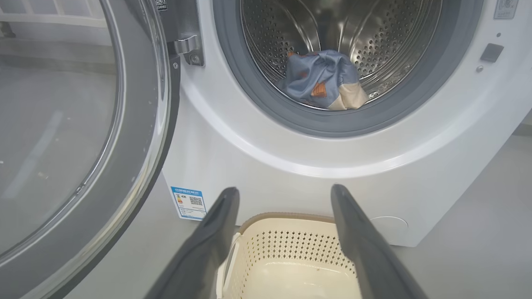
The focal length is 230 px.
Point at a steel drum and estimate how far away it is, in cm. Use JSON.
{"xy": [368, 23], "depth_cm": 54.8}
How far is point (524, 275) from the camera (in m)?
0.499
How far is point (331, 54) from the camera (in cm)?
36.5
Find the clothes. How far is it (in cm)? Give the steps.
Location: (322, 78)
Edges: (286, 68), (362, 88)
Apparent size = sqrt((362 - 286)**2 + (88 - 68)**2) = 79 px
True size ~ 13.8 cm
Distance from the camera = focal length * true size / apparent size = 230 * 13.8 / 79 = 40.2 cm
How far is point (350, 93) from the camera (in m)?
0.399
